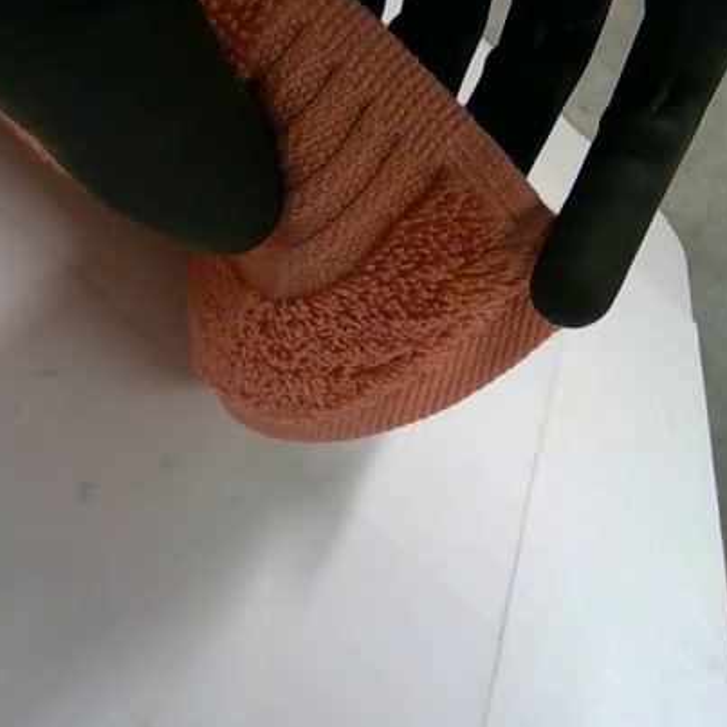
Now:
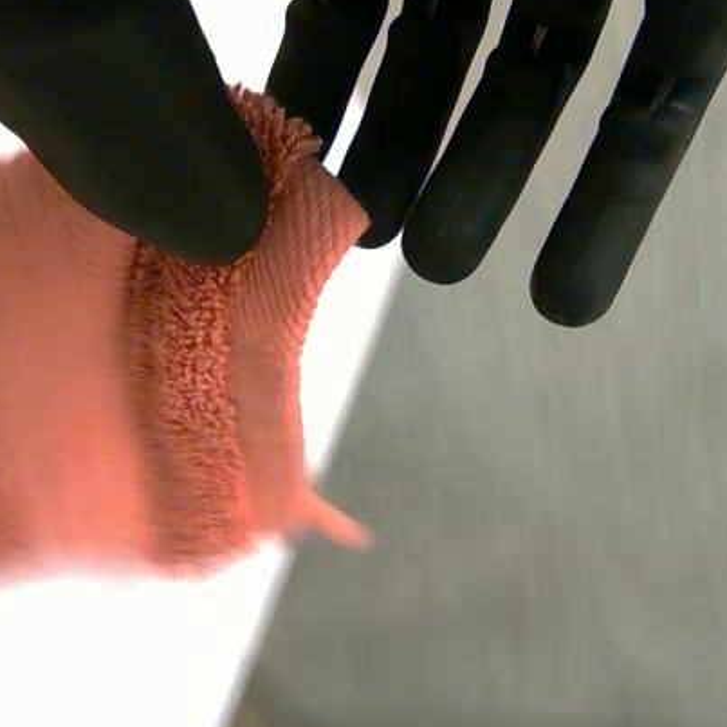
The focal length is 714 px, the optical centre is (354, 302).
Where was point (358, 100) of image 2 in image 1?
hidden
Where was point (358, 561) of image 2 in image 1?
hidden
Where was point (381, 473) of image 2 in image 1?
hidden
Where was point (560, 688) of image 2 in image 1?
out of view
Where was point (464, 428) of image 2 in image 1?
out of view
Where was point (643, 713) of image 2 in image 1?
out of view
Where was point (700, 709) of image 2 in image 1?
out of view
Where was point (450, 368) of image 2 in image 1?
out of view
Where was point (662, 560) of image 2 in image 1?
out of view
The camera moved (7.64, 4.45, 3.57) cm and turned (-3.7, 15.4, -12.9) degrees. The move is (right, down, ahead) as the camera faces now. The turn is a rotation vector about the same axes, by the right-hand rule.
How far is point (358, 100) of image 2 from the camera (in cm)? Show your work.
Match in image 1: hidden, so can't triangulate
Estimated depth ≈ 66.2 cm
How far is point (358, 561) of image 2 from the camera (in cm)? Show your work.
Match in image 1: hidden, so can't triangulate
Estimated depth ≈ 101.5 cm
